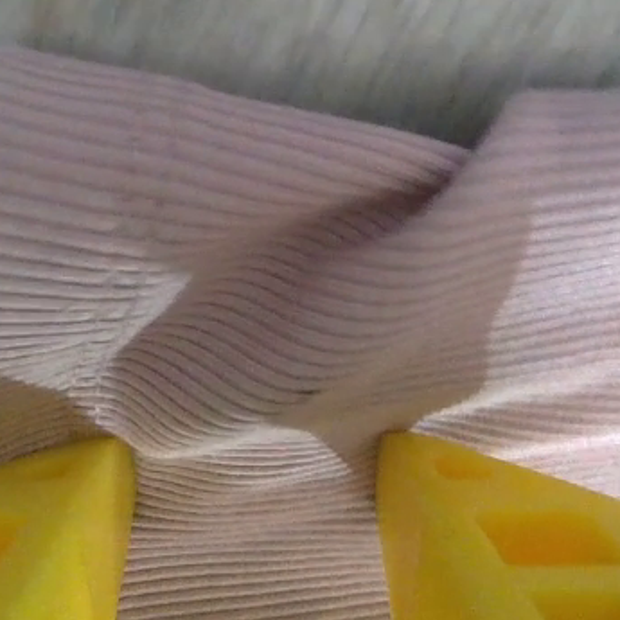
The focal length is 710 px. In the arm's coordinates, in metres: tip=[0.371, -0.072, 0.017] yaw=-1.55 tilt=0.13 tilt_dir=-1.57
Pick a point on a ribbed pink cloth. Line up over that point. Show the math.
Ribbed pink cloth: pixel (250, 315)
Spot straight below the gripper: (250, 473)
Error right in the image ~ 0.000 m
Error up in the image ~ 0.028 m
Image right, in the arm's axes = (cos(yaw), sin(yaw)) = (cos(-1.55), sin(-1.55)) = (0.021, -1.000)
Image up, in the arm's axes = (-sin(yaw), cos(yaw)) = (1.000, 0.021)
Move = error right * image right + error up * image up = 0.000 * (0.021, -1.000) + 0.028 * (1.000, 0.021) = (0.028, 0.001) m
Target = tip + move = (0.371, -0.072) + (0.028, 0.001) = (0.399, -0.071) m
Distance to move = sqrt(0.028**2 + 0.001**2) = 0.028 m
Lined up before moving (within 0.02 m)? 0.028 >= 0.02, so no
